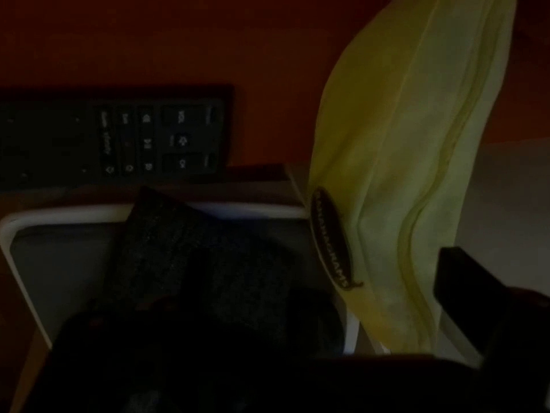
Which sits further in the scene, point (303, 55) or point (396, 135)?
point (303, 55)

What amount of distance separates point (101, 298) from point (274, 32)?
0.384 m

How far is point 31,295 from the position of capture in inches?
19.63

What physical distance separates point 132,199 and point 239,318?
18.0 cm

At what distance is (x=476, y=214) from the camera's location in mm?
491

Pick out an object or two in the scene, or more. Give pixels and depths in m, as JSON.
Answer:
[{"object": "remote control", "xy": [49, 141], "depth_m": 0.173}, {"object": "yellow bag", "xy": [399, 160], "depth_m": 0.182}]

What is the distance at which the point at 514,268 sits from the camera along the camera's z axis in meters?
0.456

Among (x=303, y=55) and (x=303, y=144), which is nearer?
(x=303, y=55)

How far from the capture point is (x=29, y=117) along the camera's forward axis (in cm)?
16.5

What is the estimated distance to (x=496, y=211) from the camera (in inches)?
18.40

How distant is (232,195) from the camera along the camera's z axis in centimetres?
50.3

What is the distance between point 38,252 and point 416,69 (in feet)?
1.461

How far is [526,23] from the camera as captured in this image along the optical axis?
0.753 feet

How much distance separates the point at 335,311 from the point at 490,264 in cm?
18.0

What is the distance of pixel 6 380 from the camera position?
1294mm

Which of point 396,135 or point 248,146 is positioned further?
point 248,146

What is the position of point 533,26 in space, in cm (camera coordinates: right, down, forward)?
(13.3, -9.3, 22.8)

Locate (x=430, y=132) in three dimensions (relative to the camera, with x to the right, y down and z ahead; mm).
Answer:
(64, -31, 179)
